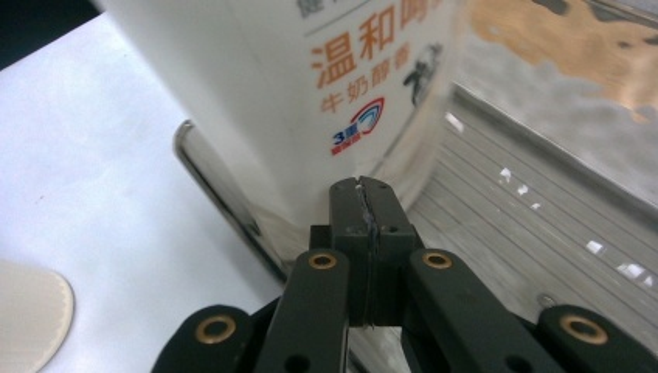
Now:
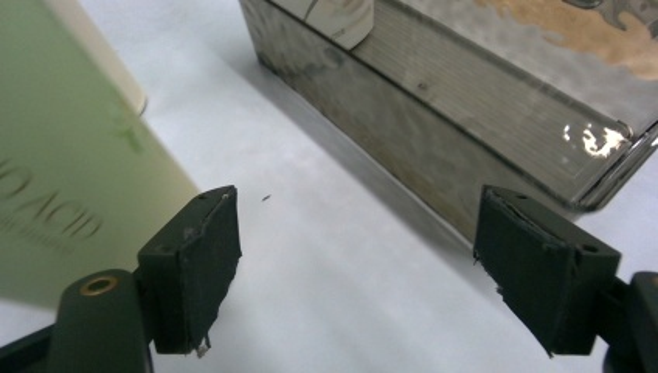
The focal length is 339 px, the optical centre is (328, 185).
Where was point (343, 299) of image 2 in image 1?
out of view
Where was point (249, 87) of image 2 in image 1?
[237, 286]
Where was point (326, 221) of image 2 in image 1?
out of view
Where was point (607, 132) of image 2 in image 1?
out of view
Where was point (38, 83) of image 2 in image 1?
moved
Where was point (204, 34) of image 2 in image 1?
[169, 165]
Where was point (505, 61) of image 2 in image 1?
out of view
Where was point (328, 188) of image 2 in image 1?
out of view
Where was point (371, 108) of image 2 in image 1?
out of view
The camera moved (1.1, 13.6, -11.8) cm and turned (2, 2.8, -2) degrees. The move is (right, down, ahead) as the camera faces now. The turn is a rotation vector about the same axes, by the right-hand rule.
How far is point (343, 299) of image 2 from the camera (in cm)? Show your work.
In image 1: out of view, so can't triangulate
Depth ≈ 19.2 cm
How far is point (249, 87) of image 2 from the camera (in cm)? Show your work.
In image 1: (237, 286)
Lens distortion: small
Without the rotation = (237, 286) rotated by (-2, -2.8, 2) degrees = (214, 297)
Shift in y = 297 − 87 = 210 px
Pixels from centre = 297 − 185 = 112 px
Depth = (focal length × move down − pixels from centre × move ahead) / shift = (339 × 13.6 − 112 × (-11.8)) / 210 = (4610.4 − (-1321.6)) / 210 = 5932 / 210 = 28.2 cm
